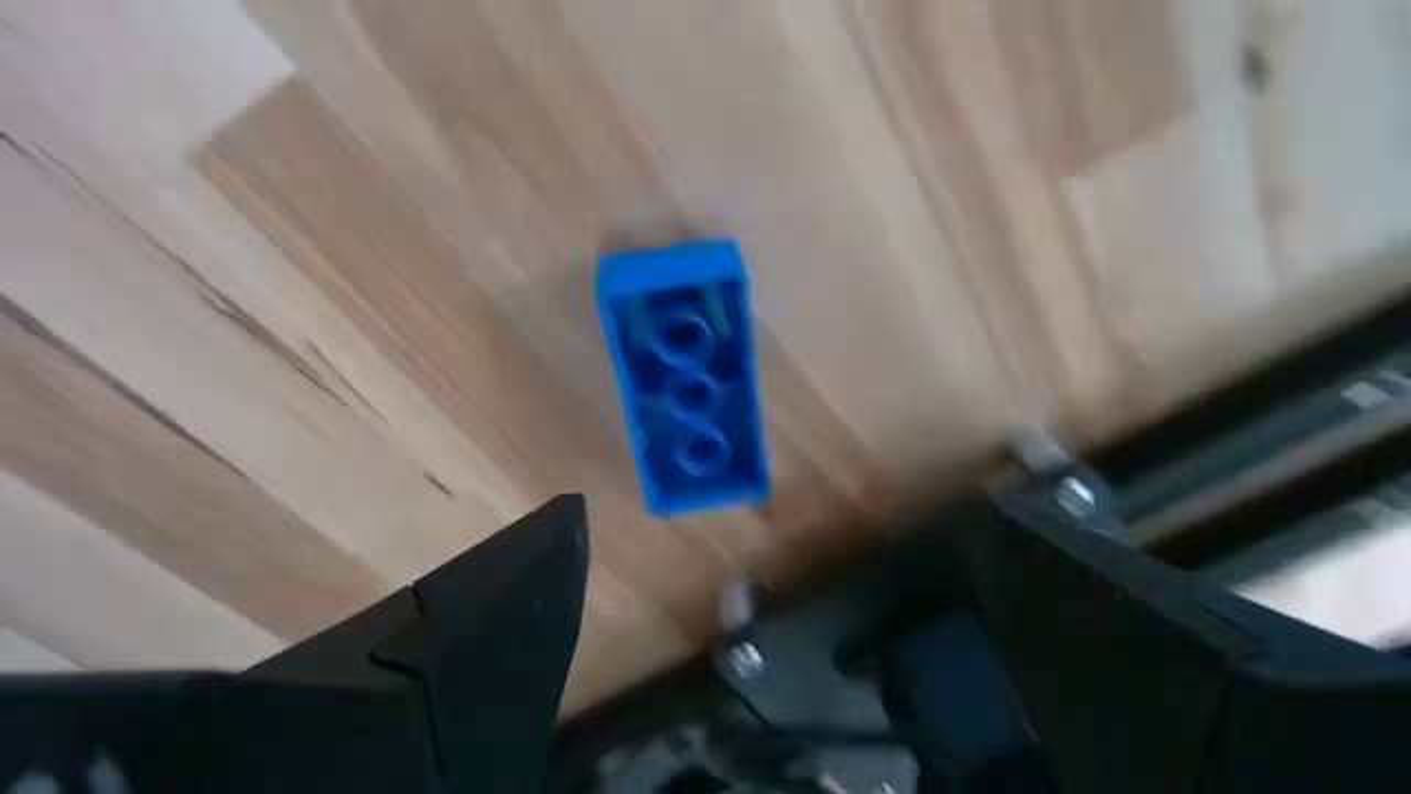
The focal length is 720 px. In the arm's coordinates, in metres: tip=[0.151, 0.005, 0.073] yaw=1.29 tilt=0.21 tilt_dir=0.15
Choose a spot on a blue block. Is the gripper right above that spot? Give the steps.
Blue block: pixel (673, 290)
Going straight down, the gripper lands at: (740, 333)
Offset right in the picture ≈ -0.015 m
Offset up in the picture ≈ 0.011 m
Picture right, in the arm's axes = (cos(yaw), sin(yaw)) = (cos(1.29), sin(1.29)) = (0.277, 0.961)
Picture up, in the arm's axes = (-sin(yaw), cos(yaw)) = (-0.961, 0.277)
Move = offset right · picture right + offset up · picture up = -0.015 · (0.277, 0.961) + 0.011 · (-0.961, 0.277) = (-0.015, -0.011) m
Goal = tip + move = (0.151, 0.005) + (-0.015, -0.011) = (0.136, -0.006) m
Distance to move = √((-0.015)² + (-0.011)²) = 0.019 m
Lined up (within 0.02 m)? 0.019 < 0.02, so yes
